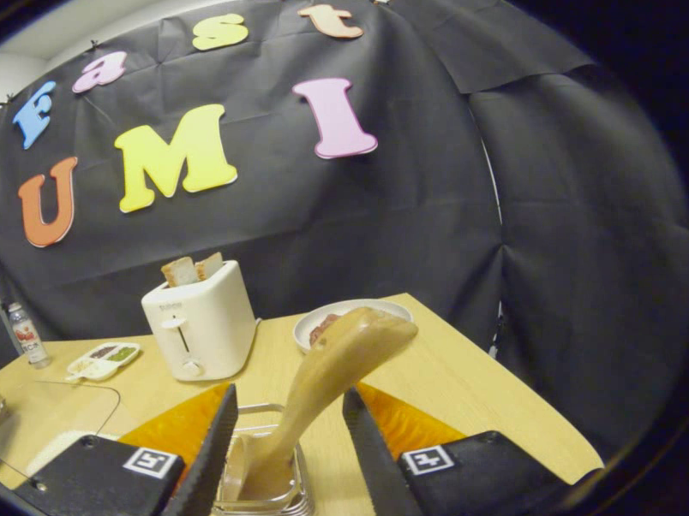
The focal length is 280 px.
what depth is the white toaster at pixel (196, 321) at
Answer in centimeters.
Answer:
32.0 cm.
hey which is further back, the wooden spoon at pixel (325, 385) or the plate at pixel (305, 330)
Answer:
The plate.
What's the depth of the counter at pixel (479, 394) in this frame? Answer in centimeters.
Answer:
26.2 cm.
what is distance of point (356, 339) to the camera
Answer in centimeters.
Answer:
10.0 cm.
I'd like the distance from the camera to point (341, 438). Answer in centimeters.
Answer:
22.7 cm.
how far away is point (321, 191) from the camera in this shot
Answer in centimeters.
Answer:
65.9 cm.
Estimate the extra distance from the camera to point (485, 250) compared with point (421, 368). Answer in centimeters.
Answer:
42.4 cm.
